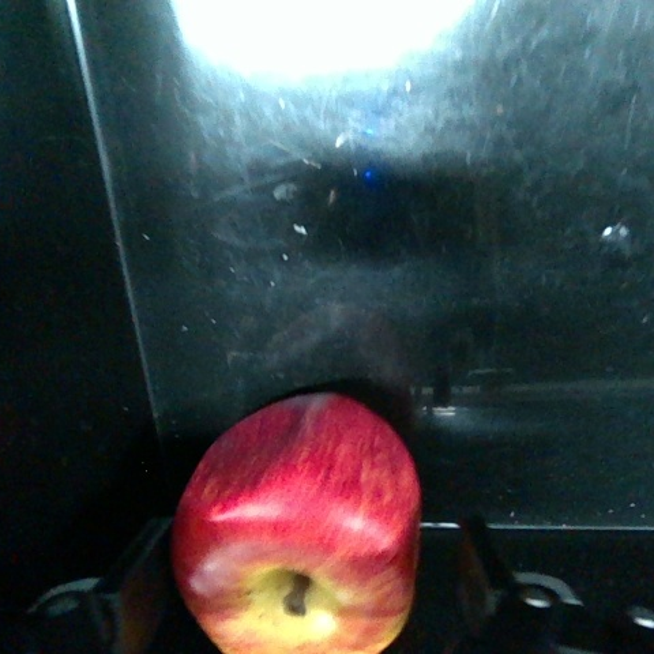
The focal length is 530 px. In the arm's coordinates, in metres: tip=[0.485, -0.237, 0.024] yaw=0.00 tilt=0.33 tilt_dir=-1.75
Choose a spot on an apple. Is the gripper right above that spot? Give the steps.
Apple: at (296, 534)
Spot straight below the gripper: (319, 532)
Offset right in the image: about -0.001 m
Offset up in the image: about 0.028 m
Image right, in the arm's axes = (cos(yaw), sin(yaw)) = (cos(0.00), sin(0.00)) = (1.000, 0.000)
Image up, in the arm's axes = (-sin(yaw), cos(yaw)) = (0.000, 1.000)
Move = offset right * image right + offset up * image up = -0.001 * (1.000, 0.000) + 0.028 * (0.000, 1.000) = (-0.001, 0.028) m
Goal = tip + move = (0.485, -0.237) + (-0.001, 0.028) = (0.484, -0.209) m
Length of the move = sqrt((-0.001)^2 + 0.028^2) = 0.028 m
Lined up (within 0.02 m)? 0.028 >= 0.02, so no
